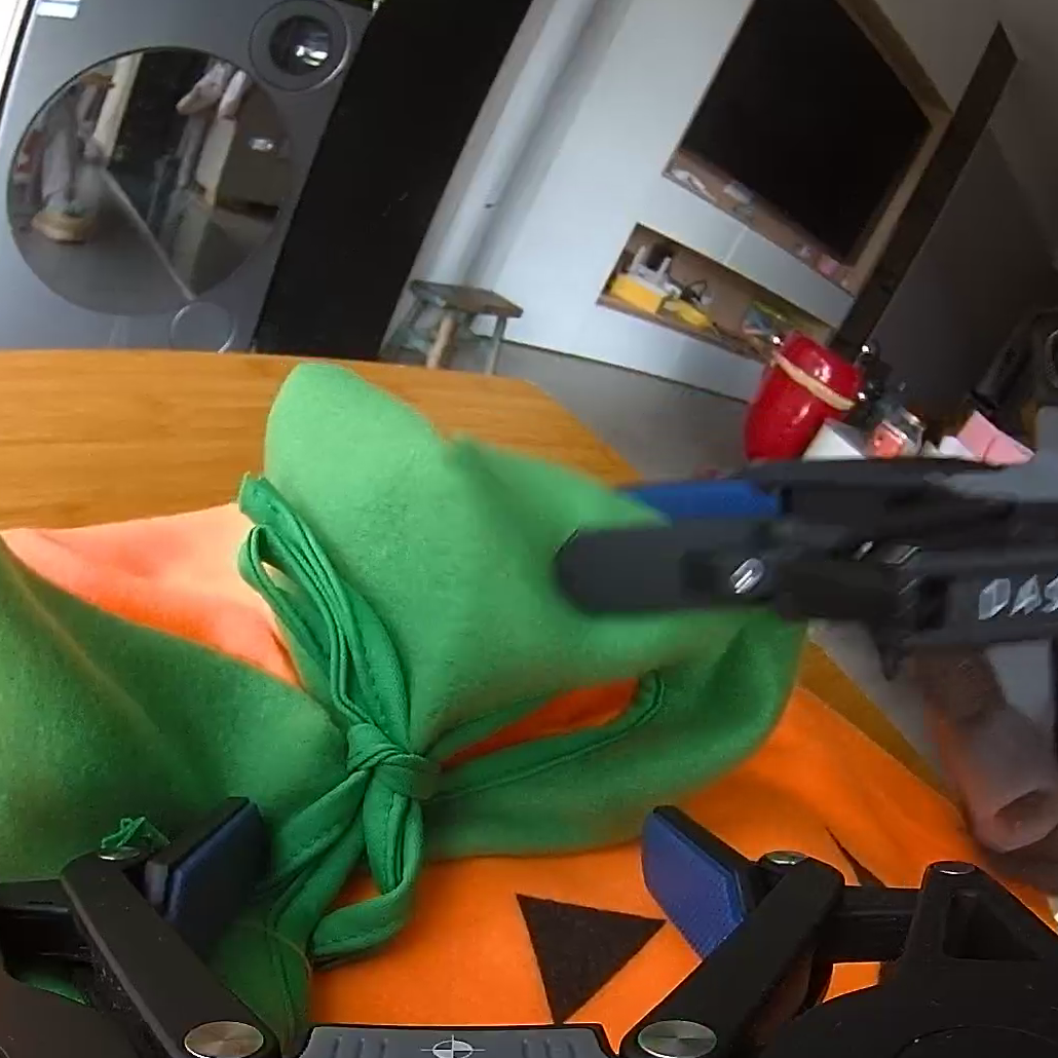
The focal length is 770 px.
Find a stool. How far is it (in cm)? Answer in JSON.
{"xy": [460, 308], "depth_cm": 180.8}
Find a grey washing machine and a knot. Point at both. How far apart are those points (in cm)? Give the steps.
Grey washing machine: pixel (169, 100), depth ~ 103.6 cm
Knot: pixel (404, 771), depth ~ 15.9 cm
Difference across the image ~ 106.7 cm
Depth difference = 103.6 - 15.9 = 87.7 cm
Total distance = sqrt(difference across the image**2 + depth difference**2) = sqrt(106.7**2 + 87.7**2) = 138.1 cm
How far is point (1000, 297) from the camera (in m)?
4.098
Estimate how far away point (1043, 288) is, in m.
4.353
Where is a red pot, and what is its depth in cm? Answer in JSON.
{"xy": [808, 387], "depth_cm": 176.1}
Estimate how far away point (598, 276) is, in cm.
243.1
